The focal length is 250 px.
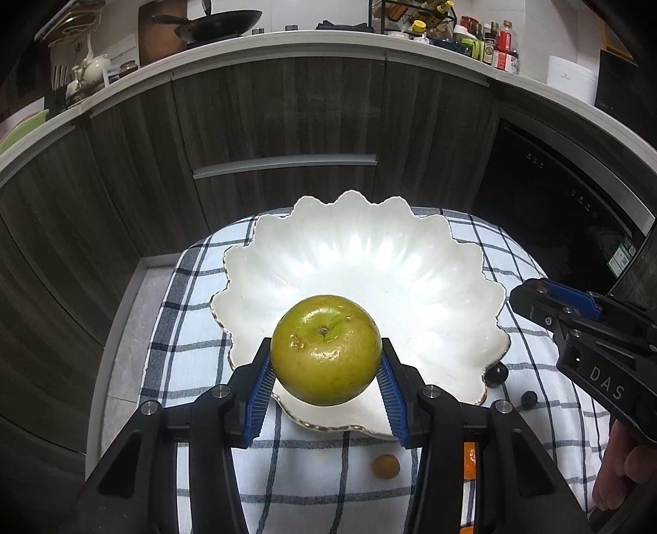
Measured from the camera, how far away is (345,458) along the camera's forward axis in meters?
0.176

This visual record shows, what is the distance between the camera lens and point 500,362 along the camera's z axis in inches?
8.14

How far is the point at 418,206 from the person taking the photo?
2.823 ft

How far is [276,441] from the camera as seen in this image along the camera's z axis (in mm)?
185

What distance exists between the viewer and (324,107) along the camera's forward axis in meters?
0.581

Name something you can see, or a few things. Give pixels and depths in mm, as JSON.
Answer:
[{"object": "empty white scalloped ceramic bowl", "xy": [411, 271], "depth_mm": 304}, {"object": "small tan fruit", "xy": [385, 466], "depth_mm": 157}, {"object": "round green apple", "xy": [325, 350], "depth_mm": 87}]

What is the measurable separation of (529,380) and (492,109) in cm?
81.8

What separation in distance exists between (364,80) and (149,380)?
2.551ft

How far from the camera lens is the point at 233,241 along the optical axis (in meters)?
0.349

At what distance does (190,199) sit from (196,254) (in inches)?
21.86

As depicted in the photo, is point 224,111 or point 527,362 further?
point 224,111

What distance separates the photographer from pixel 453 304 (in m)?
0.261

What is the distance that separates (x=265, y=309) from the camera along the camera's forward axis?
256mm

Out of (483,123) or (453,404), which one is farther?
(483,123)

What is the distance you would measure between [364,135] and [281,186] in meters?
0.306

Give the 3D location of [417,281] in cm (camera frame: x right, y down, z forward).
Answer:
(11.4, 0.2, 29.7)

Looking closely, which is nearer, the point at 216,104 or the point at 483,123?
the point at 216,104

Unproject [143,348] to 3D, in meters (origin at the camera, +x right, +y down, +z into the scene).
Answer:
(-0.666, 0.252, 0.722)
